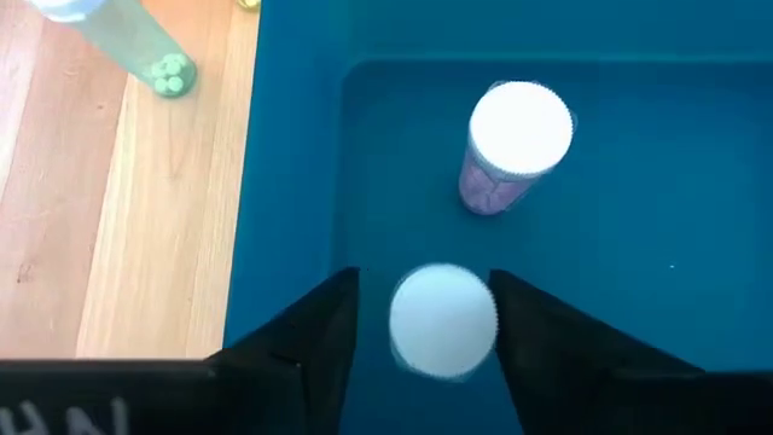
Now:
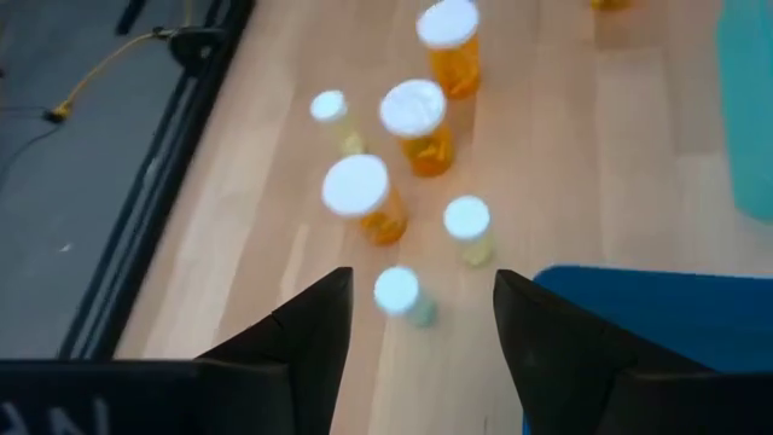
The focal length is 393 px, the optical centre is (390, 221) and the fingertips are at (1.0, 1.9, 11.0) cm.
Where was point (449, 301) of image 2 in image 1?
[217, 60]
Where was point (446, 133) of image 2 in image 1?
out of view
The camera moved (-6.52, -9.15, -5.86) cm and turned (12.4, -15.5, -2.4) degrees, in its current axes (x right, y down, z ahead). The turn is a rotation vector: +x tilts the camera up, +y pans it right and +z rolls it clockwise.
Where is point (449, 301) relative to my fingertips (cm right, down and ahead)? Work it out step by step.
Match in image 1: (217, 60)
Lens distortion: small
With the camera's turn undone = (217, 60) rotated by (-12.4, 15.5, 2.4) degrees = (344, 157)
Disparity in y = 157 - 301 = -144 px
Pixels from centre = 157 - 221 = -64 px
Depth = (focal length * move down - pixels from centre * move ahead) / disparity = (393 * (-9.15) - (-64) * (-5.86)) / (-144) = (-3595.95 - 375.04) / (-144) = -3970.99 / (-144) = 27.6 cm
Right of the camera = (x - centre x) * depth / focal length = (449 - 390) * 27.6 / 393 = 4.1 cm
Down from the camera = (y - centre y) * depth / focal length = (301 - 221) * 27.6 / 393 = 5.6 cm
From the fingertips = (right, down, depth) - fingertips = (4.1, 5.6, 27.6) - (1.0, 1.9, 11.0) = (3.1, 3.7, 16.6) cm
Would the fingertips close on that exact spot? no
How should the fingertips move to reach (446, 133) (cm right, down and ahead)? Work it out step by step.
Match in image 1: out of view, so can't triangulate
Estimated depth ≈ 28.1 cm
Right of the camera = (x - centre x) * depth / focal length = (446 - 390) * 28.1 / 393 = 4.0 cm
Down from the camera = (y - centre y) * depth / focal length = (133 - 221) * 28.1 / 393 = -6.3 cm
From the fingertips = (right, down, depth) - fingertips = (4.0, -6.3, 28.1) - (1.0, 1.9, 11.0) = (3.0, -8.2, 17.1) cm
Would the fingertips close on that exact spot? no
